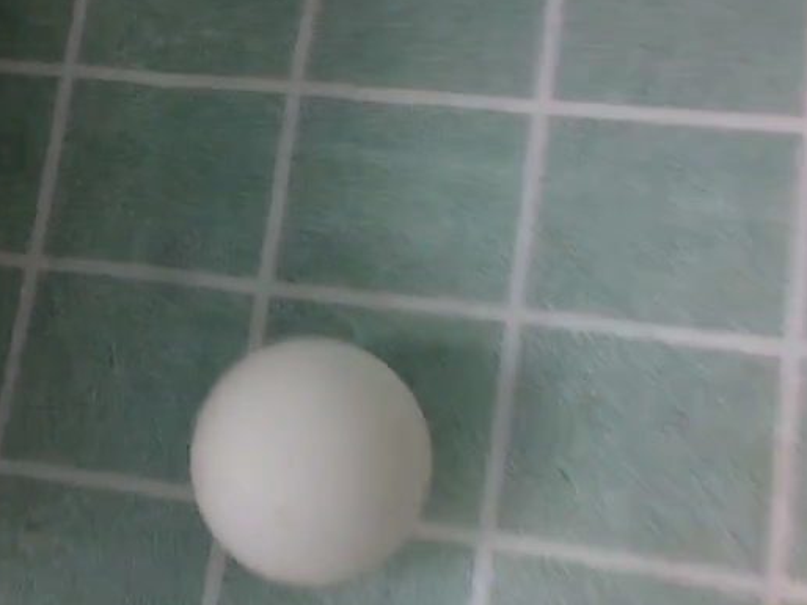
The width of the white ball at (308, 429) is 39mm.
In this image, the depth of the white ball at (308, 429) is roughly 224mm.
